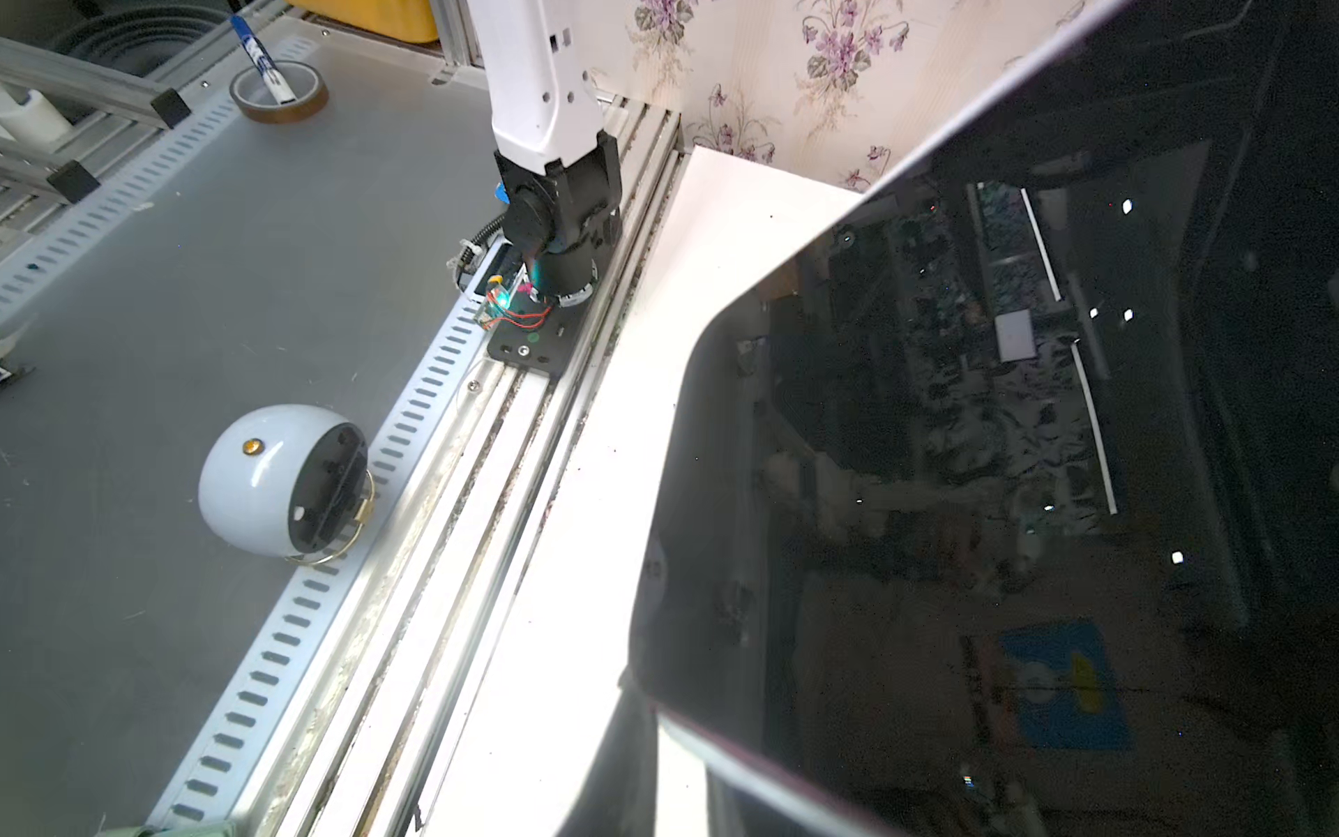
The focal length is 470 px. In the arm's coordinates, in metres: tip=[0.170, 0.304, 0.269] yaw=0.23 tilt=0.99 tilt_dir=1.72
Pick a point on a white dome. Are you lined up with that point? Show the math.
White dome: at (282, 482)
Going straight down, the gripper lands at: (622, 693)
Gap right in the image ~ -0.202 m
Gap up in the image ~ 0.098 m
Image right, in the arm's axes = (cos(yaw), sin(yaw)) = (cos(0.23), sin(0.23)) = (0.974, 0.228)
Image up, in the arm's axes = (-sin(yaw), cos(yaw)) = (-0.228, 0.974)
Move = gap right * image right + gap up * image up = -0.202 * (0.974, 0.228) + 0.098 * (-0.228, 0.974) = (-0.219, 0.049) m
Target = tip + move = (0.170, 0.304) + (-0.219, 0.049) = (-0.049, 0.353) m
Distance to move = sqrt((-0.219)**2 + 0.049**2) = 0.224 m
Lined up (within 0.02 m)? 0.224 >= 0.02, so no
